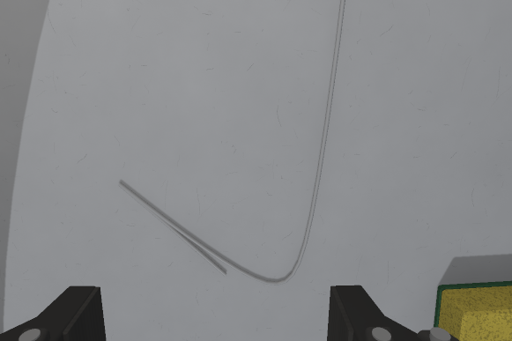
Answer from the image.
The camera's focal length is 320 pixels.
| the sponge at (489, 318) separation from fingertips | 27.7 cm. |
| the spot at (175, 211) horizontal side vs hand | Left. |
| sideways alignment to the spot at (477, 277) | 22.6 cm right. |
